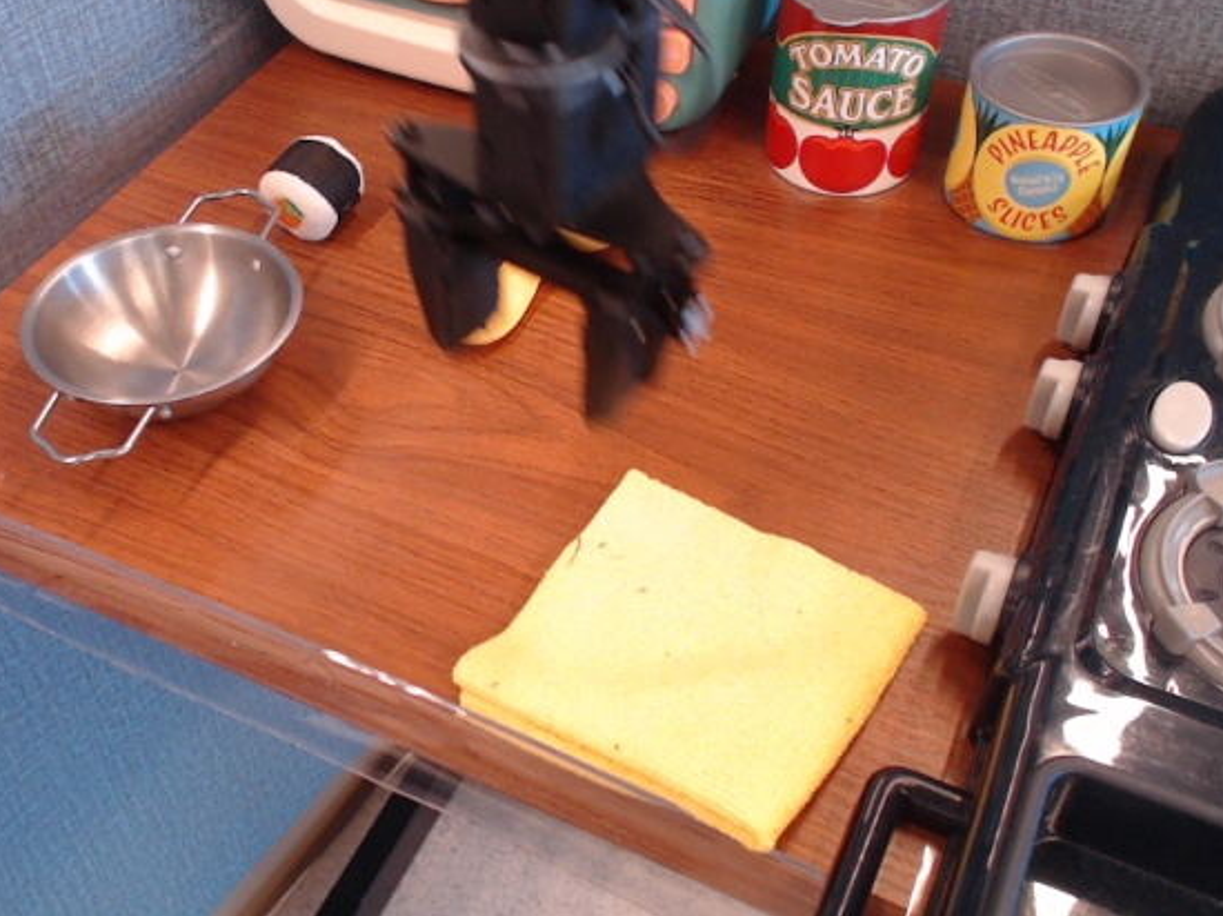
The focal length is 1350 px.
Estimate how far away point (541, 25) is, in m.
0.31
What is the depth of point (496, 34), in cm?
31.7
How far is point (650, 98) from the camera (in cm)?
35.4
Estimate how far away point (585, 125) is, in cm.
33.3
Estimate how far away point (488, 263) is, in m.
0.40
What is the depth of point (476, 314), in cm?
40.9
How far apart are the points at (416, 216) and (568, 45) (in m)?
0.08
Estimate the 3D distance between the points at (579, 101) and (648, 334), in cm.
6.4
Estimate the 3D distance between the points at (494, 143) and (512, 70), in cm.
3.2
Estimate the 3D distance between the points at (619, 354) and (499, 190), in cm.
5.3
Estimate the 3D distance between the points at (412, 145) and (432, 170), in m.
0.01
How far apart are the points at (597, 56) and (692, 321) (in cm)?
7.3
